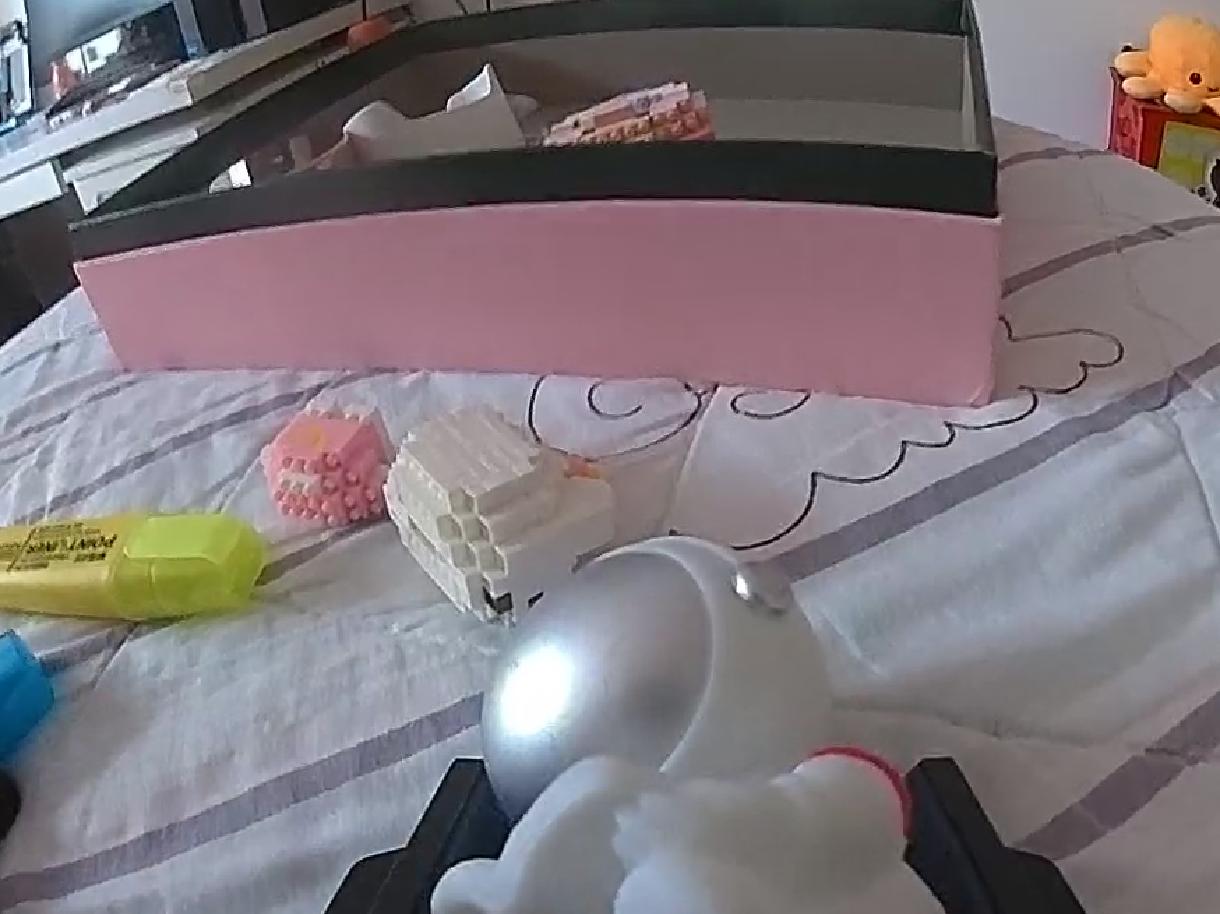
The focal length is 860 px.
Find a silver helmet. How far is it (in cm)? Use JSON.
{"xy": [621, 683], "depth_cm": 9.6}
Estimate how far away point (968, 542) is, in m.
0.15
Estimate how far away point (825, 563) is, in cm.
15.1
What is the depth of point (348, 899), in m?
0.09
